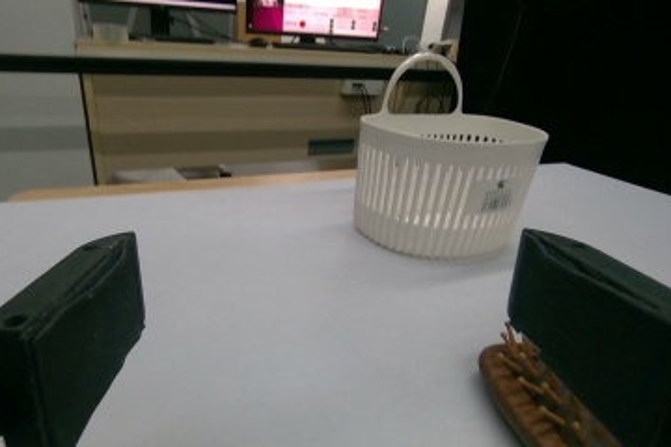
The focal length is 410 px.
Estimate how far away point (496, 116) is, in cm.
144.3
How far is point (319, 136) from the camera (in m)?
1.653
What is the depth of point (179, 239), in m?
0.349
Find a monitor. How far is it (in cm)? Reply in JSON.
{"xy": [308, 19], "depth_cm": 175.5}
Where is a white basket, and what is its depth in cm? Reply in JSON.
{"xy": [446, 164], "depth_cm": 29.7}
